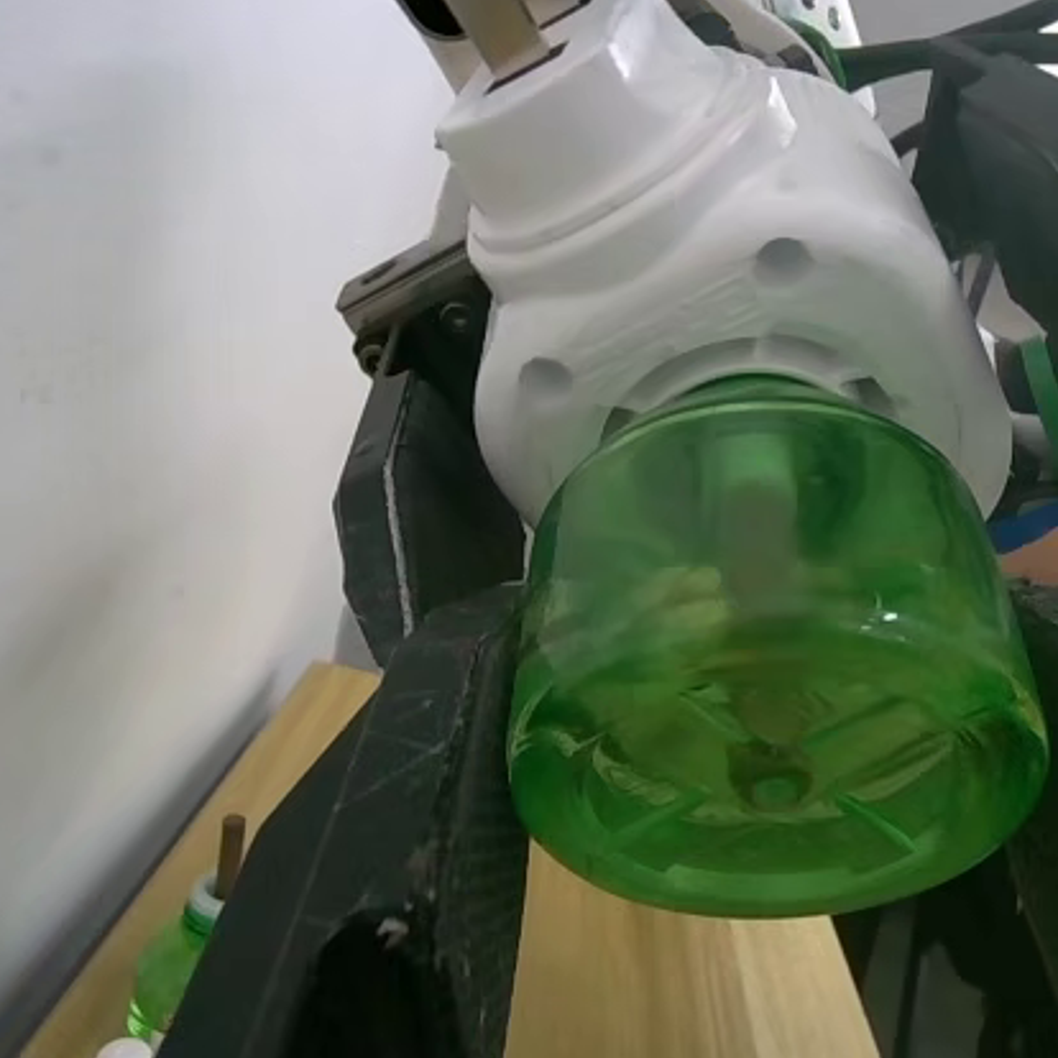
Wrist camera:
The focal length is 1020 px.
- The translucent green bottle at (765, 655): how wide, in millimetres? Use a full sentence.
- The width across the translucent green bottle at (765, 655) works out to 42 mm.
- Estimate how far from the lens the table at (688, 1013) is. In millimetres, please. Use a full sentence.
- The distance between the lens and the table at (688, 1013) is 369 mm.
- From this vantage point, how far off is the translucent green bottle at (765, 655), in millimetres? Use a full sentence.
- From the viewpoint of this photo, the translucent green bottle at (765, 655) is 79 mm away.
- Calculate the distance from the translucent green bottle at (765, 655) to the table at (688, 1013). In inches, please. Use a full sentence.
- The estimated distance from the table at (688, 1013) to the translucent green bottle at (765, 655) is 13 in.
